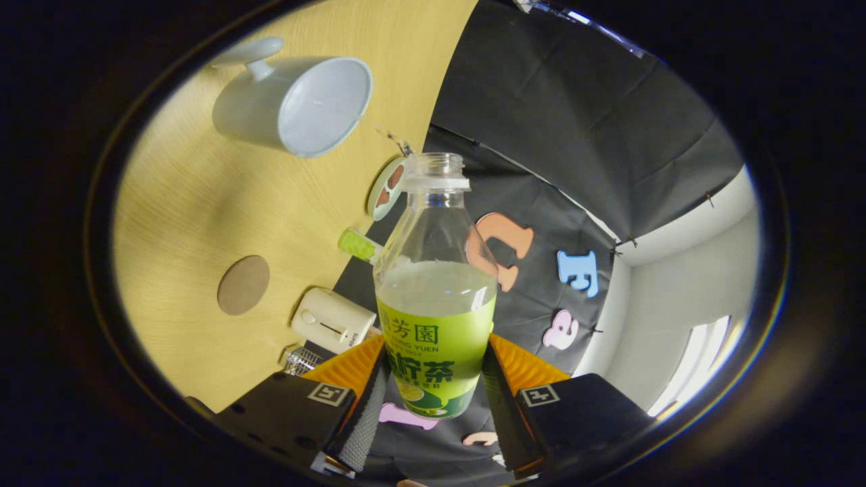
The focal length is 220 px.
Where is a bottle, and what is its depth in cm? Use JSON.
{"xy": [434, 269], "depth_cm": 9.2}
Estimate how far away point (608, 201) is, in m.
0.876
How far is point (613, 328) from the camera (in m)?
1.156
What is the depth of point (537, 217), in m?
0.912
